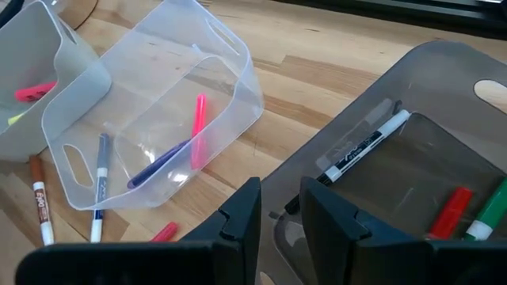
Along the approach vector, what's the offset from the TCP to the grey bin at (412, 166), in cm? The grey bin at (412, 166) is 9.8 centimetres ahead.
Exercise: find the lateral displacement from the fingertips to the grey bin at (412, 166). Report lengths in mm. That's 119 millimetres right.
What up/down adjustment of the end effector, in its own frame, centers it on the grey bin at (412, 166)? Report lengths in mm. It's 38 millimetres down.
